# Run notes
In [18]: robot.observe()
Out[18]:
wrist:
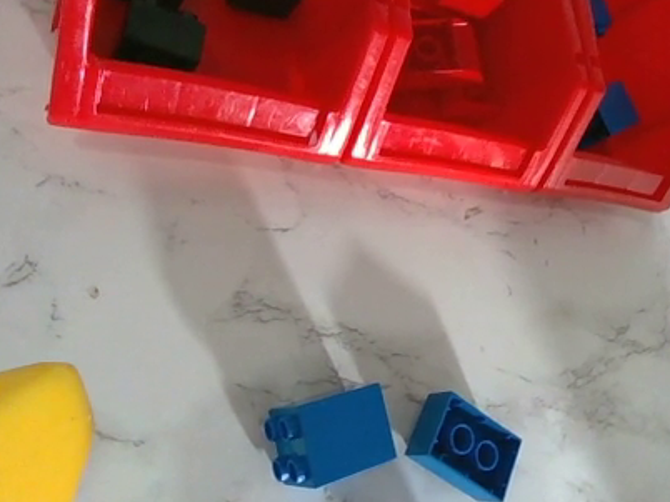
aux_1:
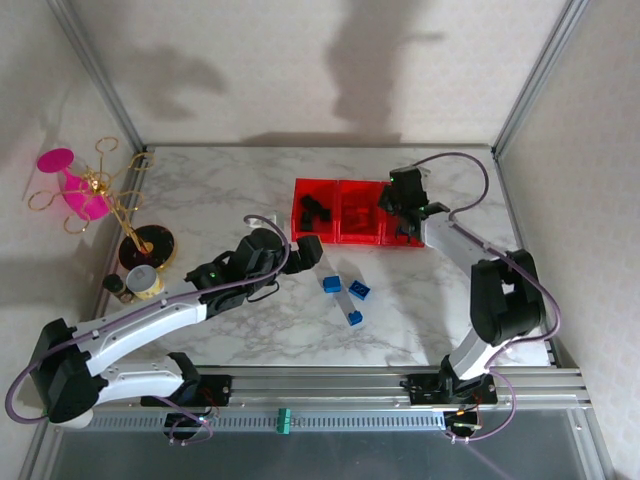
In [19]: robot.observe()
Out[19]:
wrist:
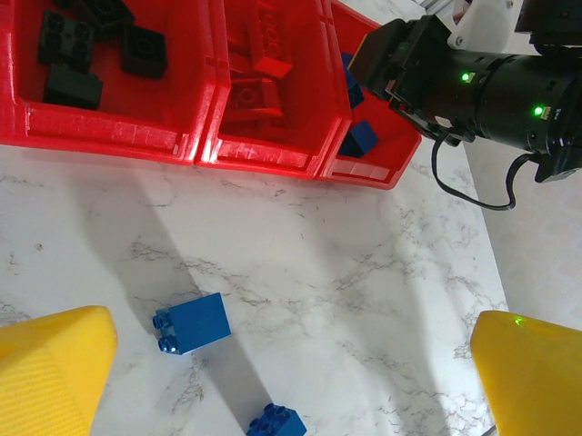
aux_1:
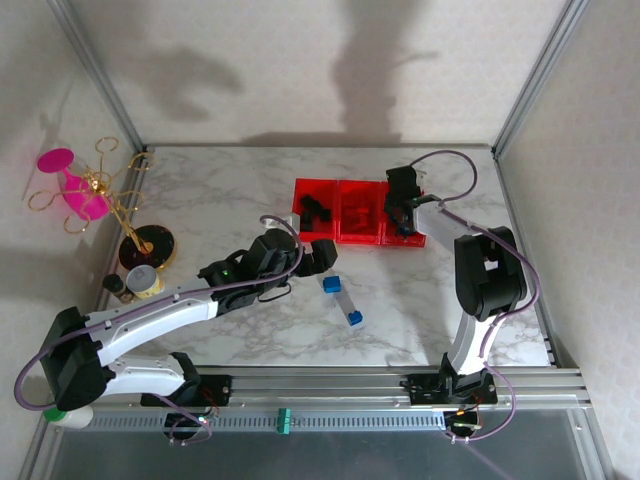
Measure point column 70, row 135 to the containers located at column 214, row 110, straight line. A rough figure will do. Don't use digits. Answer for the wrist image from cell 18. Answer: six centimetres
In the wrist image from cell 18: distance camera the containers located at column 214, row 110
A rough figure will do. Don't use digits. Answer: twenty-seven centimetres
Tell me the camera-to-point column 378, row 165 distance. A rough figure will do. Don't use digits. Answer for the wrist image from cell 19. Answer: thirty-nine centimetres
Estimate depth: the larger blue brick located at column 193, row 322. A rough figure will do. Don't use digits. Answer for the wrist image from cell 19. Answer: twenty-four centimetres
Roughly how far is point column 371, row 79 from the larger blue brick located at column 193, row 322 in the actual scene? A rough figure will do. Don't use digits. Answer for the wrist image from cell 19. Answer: twenty-three centimetres
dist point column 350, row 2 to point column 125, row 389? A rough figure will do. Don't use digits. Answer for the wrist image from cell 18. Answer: eighteen centimetres
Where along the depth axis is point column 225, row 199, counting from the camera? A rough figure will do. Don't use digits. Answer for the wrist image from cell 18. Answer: thirty centimetres
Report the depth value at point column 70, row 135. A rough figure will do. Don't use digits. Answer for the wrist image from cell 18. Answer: twenty-eight centimetres
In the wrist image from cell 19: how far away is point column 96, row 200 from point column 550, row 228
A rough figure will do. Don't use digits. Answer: sixty-three centimetres
